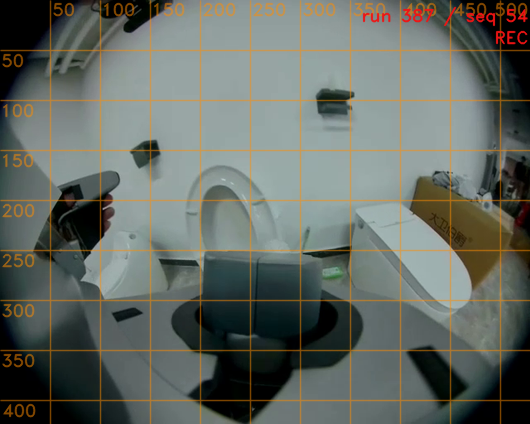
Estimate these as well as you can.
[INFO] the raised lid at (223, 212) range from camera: 461 mm.
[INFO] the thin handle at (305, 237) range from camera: 880 mm.
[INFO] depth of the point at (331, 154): 610 mm.
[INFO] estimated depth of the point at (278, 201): 757 mm.
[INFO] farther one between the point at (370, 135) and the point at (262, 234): The point at (370, 135).
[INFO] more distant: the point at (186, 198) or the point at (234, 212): The point at (186, 198).
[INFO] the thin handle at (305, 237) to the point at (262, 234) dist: 557 mm.
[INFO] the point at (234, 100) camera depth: 481 mm.
